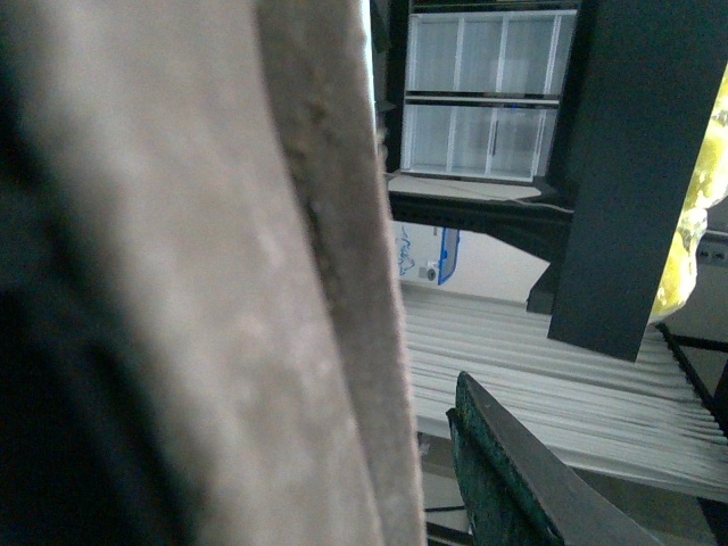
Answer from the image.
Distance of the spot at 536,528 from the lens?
65mm.
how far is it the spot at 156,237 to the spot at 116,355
My estimate is 13mm.
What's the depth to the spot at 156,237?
Estimated at 48mm.
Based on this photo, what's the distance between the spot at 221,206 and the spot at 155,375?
Close to 21mm.
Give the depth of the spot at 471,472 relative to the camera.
It's roughly 86mm from the lens.
